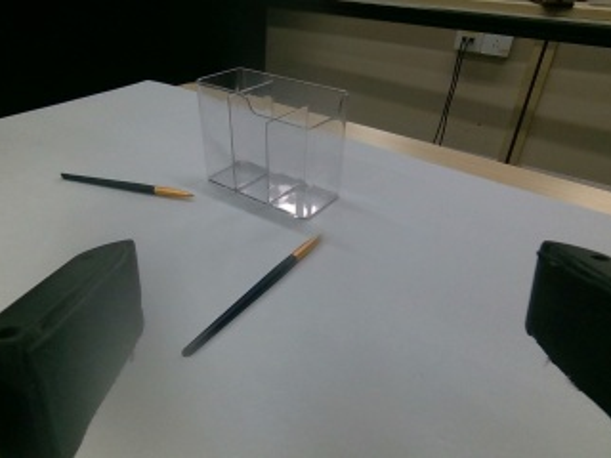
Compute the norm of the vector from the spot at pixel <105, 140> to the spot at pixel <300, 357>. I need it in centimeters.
About 39.1 cm.
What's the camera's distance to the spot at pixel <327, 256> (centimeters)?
About 32.0 cm.
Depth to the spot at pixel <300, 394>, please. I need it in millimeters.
About 222 mm.
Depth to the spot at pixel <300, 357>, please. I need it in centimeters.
About 24.2 cm.
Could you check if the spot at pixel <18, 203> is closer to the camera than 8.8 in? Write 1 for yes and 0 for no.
0
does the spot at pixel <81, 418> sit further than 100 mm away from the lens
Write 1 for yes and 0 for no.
0
